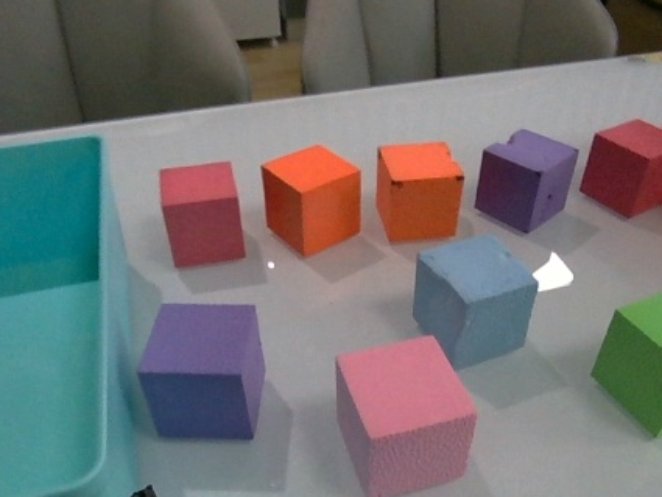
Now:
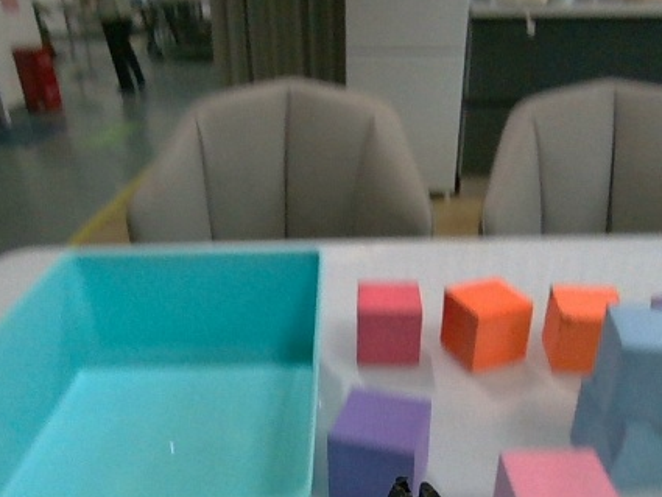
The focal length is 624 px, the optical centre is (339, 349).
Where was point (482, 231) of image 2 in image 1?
[304, 85]
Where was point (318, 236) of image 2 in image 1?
[120, 108]
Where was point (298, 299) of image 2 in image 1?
[89, 200]
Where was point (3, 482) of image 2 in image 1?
out of view
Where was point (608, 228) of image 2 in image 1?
[437, 67]
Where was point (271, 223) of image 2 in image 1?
[60, 98]
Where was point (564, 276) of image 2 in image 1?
[393, 133]
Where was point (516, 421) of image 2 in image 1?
[356, 304]
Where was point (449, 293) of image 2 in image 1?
[266, 170]
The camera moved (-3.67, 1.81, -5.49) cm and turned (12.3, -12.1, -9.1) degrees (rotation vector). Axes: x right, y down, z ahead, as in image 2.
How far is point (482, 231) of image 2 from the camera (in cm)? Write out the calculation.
In image 1: (304, 85)
Lens distortion: small
Without the rotation = (304, 85) rotated by (-12.3, 12.1, 9.1) degrees = (465, 237)
Parallax in x = 465 - 482 = -17 px
Pixels from centre = 465 - 339 = 126 px
Depth = (focal length · move right - pixels from centre · move ahead) / parallax = (624 · (-3.67) - 126 · (-5.49)) / (-17) = (-2290.08 - (-691.74)) / (-17) = -1598.34 / (-17) = 94.0 cm
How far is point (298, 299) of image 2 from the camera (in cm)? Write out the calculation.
In image 1: (89, 200)
Lens distortion: small
Without the rotation = (89, 200) rotated by (-12.3, 12.1, 9.1) degrees = (251, 317)
Parallax in x = 251 - 298 = -47 px
Pixels from centre = 251 - 339 = -88 px
Depth = (focal length · move right - pixels from centre · move ahead) / parallax = (624 · (-3.67) - (-88) · (-5.49)) / (-47) = (-2290.08 - 483.12) / (-47) = -2773.2 / (-47) = 59.0 cm
